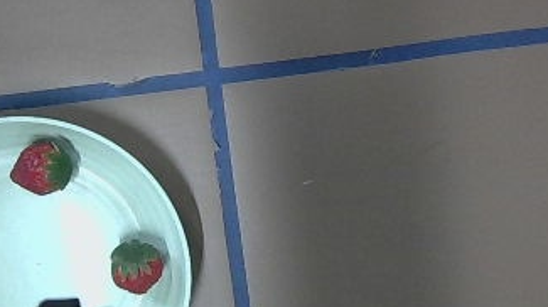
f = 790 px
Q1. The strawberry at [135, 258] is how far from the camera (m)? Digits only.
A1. 0.468

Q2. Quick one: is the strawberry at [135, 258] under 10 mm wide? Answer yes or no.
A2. No

